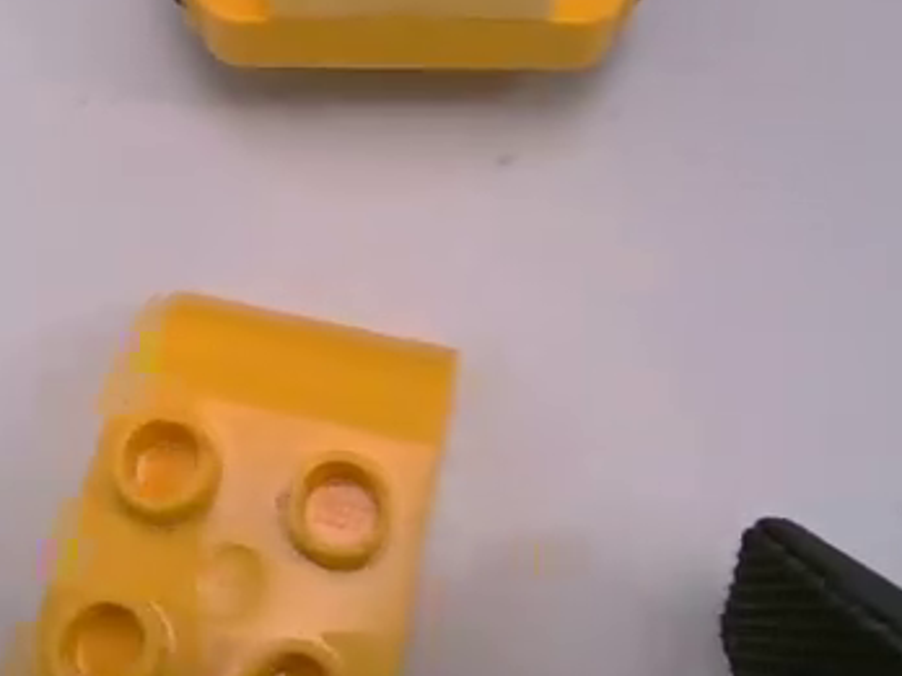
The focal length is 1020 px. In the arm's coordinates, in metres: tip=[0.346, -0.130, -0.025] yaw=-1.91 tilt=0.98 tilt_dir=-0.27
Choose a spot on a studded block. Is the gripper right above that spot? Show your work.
Studded block: at (234, 599)
Going straight down, the gripper lands at: (312, 583)
Error right in the picture: about -0.005 m
Error up in the picture: about -0.003 m
Picture right, in the arm's axes = (cos(yaw), sin(yaw)) = (cos(-1.91), sin(-1.91)) = (-0.333, -0.943)
Picture up, in the arm's axes = (-sin(yaw), cos(yaw)) = (0.943, -0.333)
Move = error right * picture right + error up * picture up = -0.005 * (-0.333, -0.943) + (-0.003) * (0.943, -0.333) = (-0.001, 0.006) m
Target = tip + move = (0.346, -0.130) + (-0.001, 0.006) = (0.345, -0.124) m
Distance to move = sqrt((-0.001)^2 + 0.006^2) = 0.006 m
Lined up (within 0.02 m)? 0.006 < 0.02, so yes
